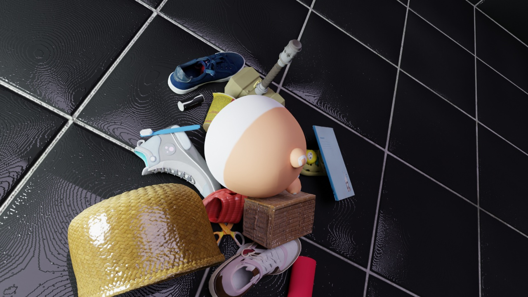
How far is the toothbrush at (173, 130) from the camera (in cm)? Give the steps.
Opposite edges: (139, 133), (200, 126)
Actual span parallel to the image plane ≈ 16.6 cm
Apparent span = sqrt((200 - 139)^2 + (133 - 126)^2) = 61 px
Focal length ≈ 380 px
Distance = focal length * actual span / apparent span = 380 * 16.6 / 61 = 103.4 cm
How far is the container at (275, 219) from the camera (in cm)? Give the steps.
Opposite edges: (243, 218), (314, 218)
Actual span parallel to the image plane ≈ 19.5 cm
Apparent span = 314 - 243 = 71 px
Distance = focal length * actual span / apparent span = 380 * 19.5 / 71 = 104.4 cm
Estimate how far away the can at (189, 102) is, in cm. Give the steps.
Opposite edges: (177, 107), (204, 98)
Actual span parallel to the image plane ≈ 8.7 cm
Apparent span = sqrt((204 - 177)^2 + (107 - 98)^2) = 28 px
Distance = focal length * actual span / apparent span = 380 * 8.7 / 28 = 118.1 cm
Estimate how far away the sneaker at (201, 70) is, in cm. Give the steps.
Opposite edges: (167, 83), (244, 59)
Actual span parallel to the image plane ≈ 25.9 cm
Apparent span = sqrt((244 - 167)^2 + (83 - 59)^2) = 81 px
Distance = focal length * actual span / apparent span = 380 * 25.9 / 81 = 121.5 cm
